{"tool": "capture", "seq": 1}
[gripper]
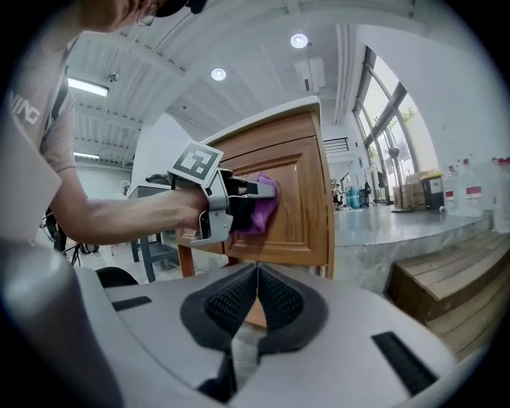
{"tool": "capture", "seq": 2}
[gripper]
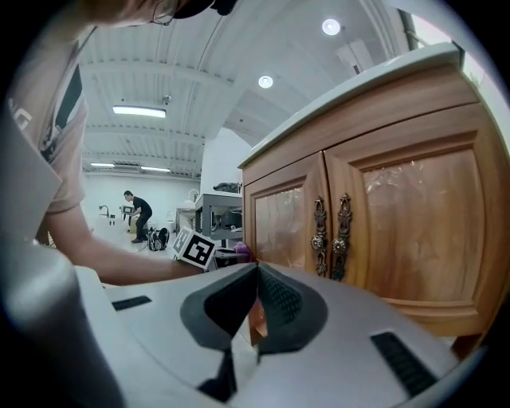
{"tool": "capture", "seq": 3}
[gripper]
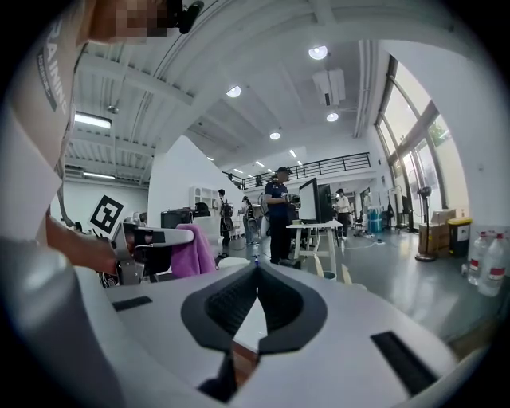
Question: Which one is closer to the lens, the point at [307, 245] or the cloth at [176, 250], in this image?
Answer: cloth at [176, 250]

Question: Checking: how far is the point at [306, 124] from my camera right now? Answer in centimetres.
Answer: 526.6

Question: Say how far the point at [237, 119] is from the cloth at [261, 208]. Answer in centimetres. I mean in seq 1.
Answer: 760.0

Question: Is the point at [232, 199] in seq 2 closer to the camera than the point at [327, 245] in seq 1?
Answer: no

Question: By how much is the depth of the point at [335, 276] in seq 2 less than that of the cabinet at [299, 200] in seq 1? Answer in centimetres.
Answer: 10.4

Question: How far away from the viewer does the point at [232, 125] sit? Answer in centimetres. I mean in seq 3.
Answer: 553.0

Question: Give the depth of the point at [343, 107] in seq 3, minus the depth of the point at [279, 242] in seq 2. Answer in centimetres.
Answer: 325.2

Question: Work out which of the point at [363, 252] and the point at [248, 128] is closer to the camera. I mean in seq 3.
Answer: point at [363, 252]

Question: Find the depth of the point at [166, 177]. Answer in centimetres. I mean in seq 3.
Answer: 267.8

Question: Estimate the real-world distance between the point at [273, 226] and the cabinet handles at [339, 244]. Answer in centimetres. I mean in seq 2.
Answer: 16.6

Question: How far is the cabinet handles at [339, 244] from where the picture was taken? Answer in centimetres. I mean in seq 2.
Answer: 13.9

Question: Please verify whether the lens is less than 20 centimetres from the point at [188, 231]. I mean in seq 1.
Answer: no

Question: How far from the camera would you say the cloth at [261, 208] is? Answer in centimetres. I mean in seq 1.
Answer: 24.2

